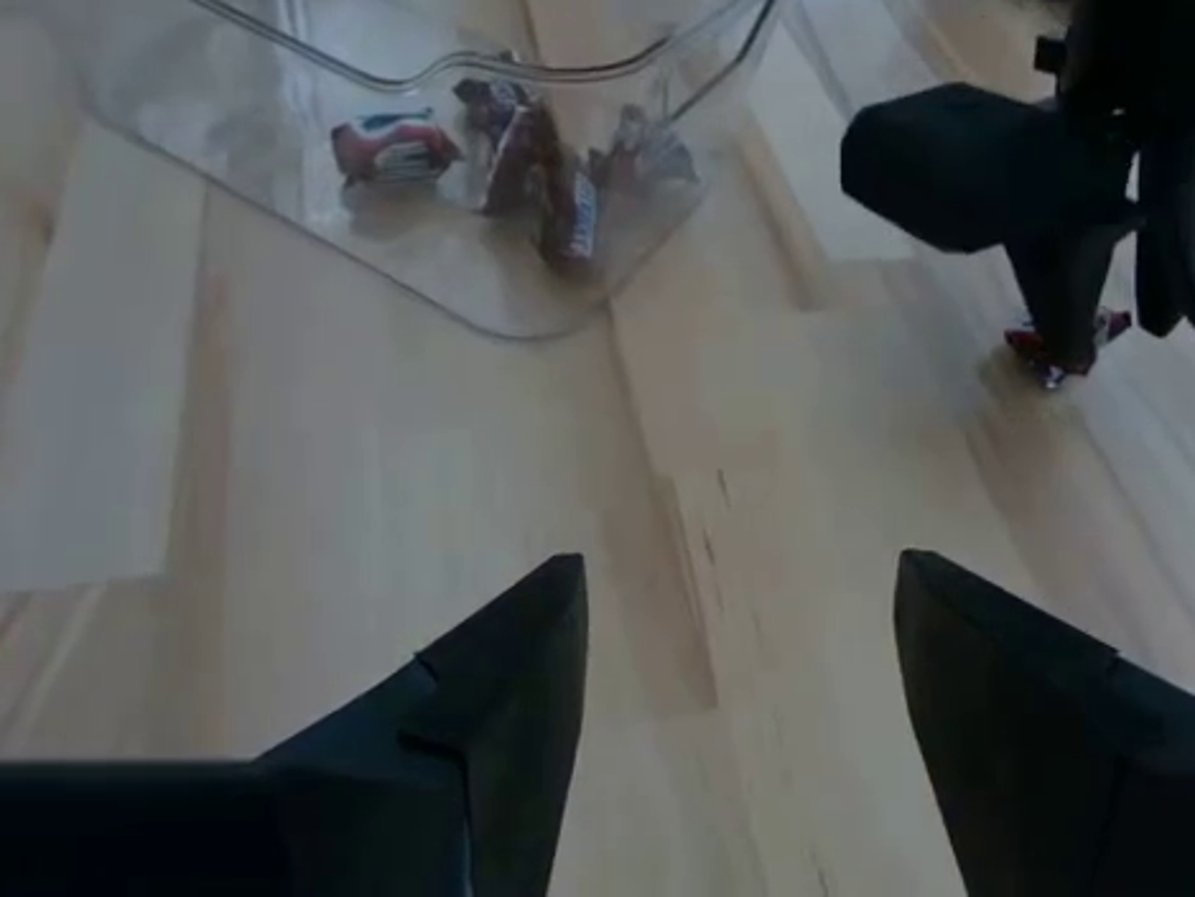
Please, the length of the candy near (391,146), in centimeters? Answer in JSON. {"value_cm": 4}
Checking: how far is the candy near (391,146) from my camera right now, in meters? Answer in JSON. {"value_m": 0.30}
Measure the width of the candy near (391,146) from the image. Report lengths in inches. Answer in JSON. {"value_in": 1}
